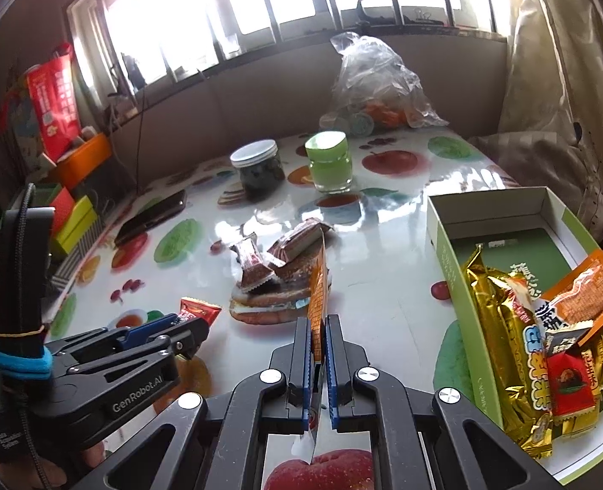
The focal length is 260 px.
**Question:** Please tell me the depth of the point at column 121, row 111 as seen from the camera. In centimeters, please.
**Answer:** 54.7 centimeters

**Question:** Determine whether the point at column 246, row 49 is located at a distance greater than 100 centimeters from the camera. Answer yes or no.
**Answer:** no

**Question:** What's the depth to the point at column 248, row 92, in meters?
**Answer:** 0.523 meters

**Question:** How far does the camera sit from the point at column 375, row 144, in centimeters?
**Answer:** 41.4 centimeters

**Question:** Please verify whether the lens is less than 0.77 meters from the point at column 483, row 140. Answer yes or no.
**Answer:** yes

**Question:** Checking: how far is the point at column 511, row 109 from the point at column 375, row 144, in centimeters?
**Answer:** 42.0 centimeters

